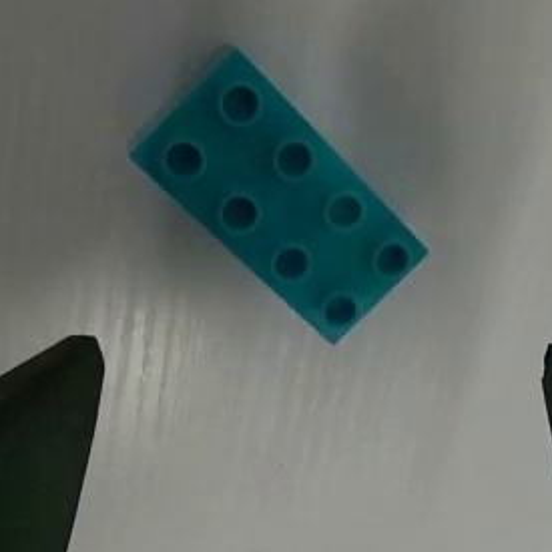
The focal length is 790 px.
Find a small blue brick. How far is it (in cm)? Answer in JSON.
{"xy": [231, 153], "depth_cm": 16.5}
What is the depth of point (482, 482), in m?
0.23
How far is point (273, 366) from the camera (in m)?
0.20
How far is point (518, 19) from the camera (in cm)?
19.0
